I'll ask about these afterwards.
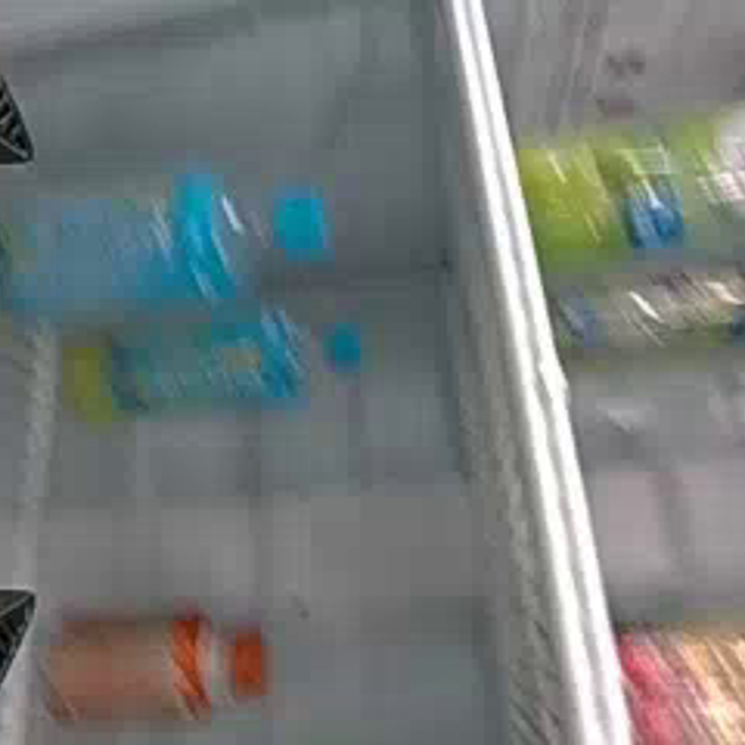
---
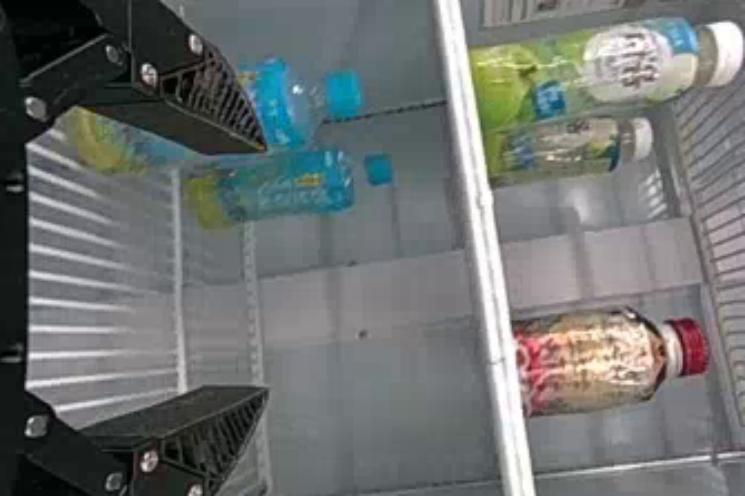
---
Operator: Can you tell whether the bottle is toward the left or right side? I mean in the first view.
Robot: left
